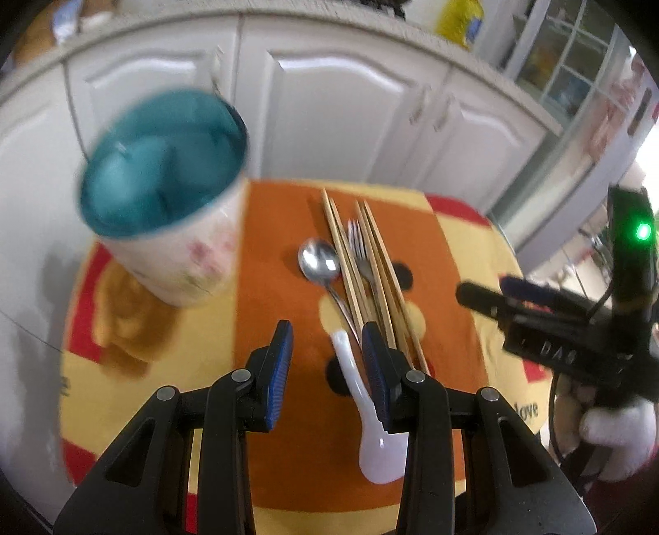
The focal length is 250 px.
the point at [471, 279] / the white ceramic spoon at [373, 428] distance	23 centimetres
direct distance the point at [222, 396]–the point at [466, 352]	25 centimetres
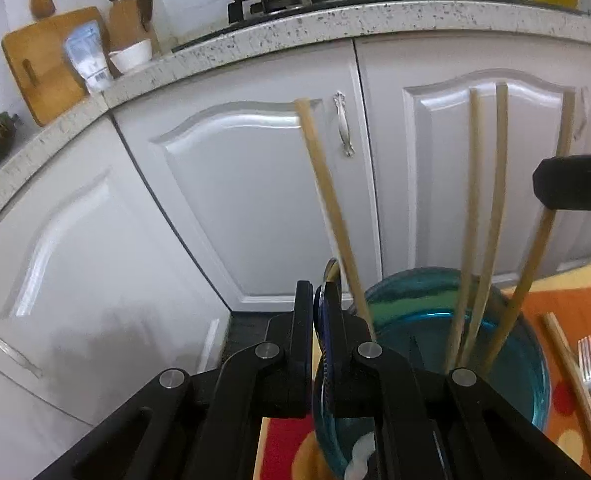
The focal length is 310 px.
the chopsticks at [472, 217] / the point at [447, 59] distance	30 centimetres
direct distance the point at [381, 179]–the point at [534, 324]	35 centimetres
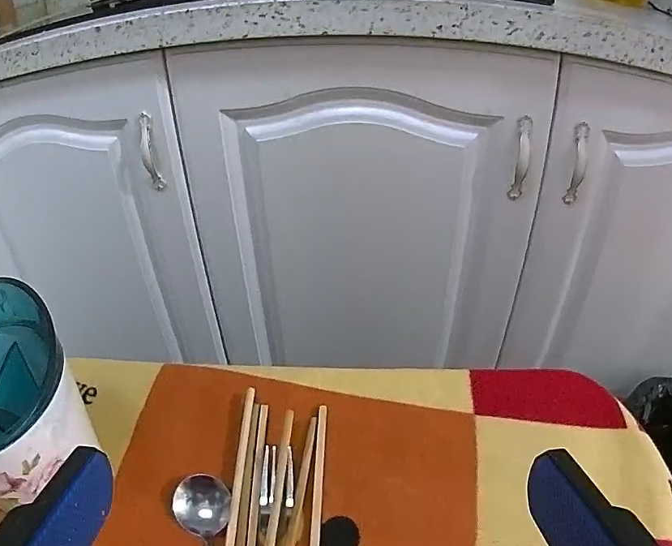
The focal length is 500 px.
the point at [597, 343] / the point at [589, 32] distance	48 centimetres
direct distance the point at [170, 47]–the point at [604, 240]	59 centimetres
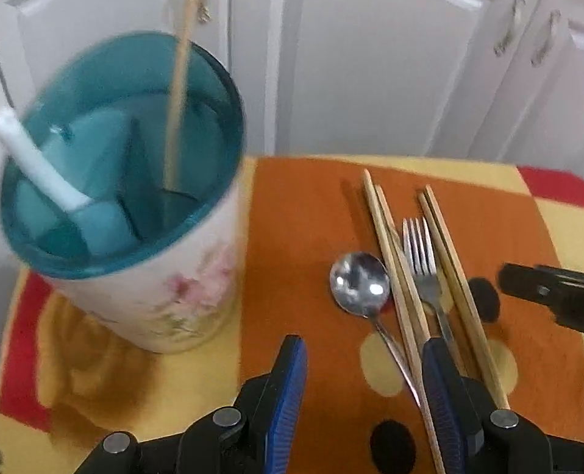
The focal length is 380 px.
the fork at [423, 251] / the metal spoon at [362, 282] distance	6 centimetres
direct distance the point at [103, 193]–the point at [324, 391]	17 centimetres
